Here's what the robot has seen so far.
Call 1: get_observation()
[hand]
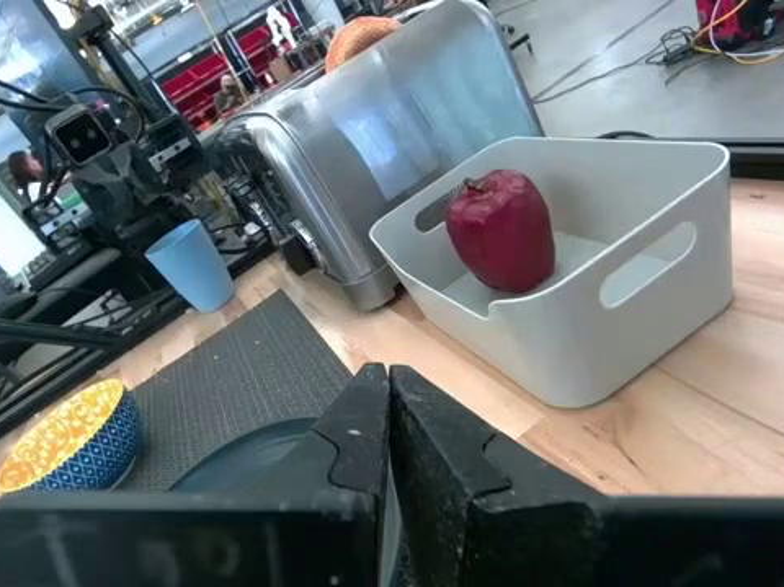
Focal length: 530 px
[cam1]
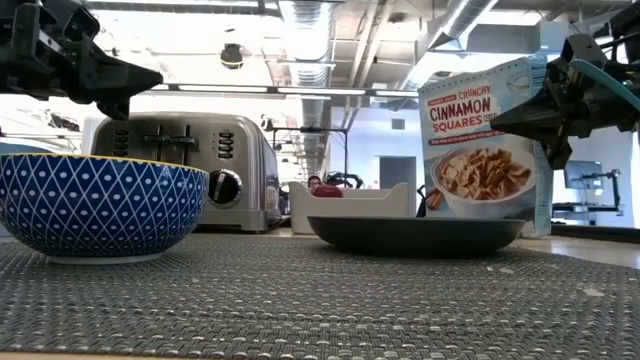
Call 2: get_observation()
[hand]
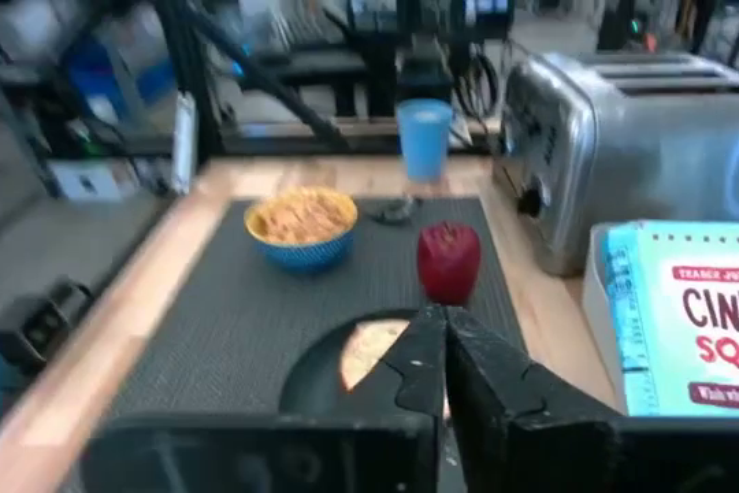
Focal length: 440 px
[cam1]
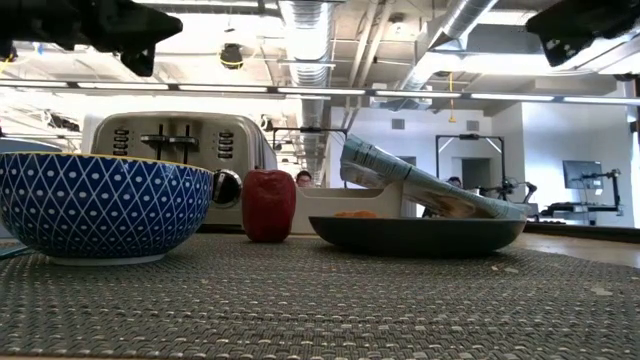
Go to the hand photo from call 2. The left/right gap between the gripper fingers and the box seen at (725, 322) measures 19 cm to the right.
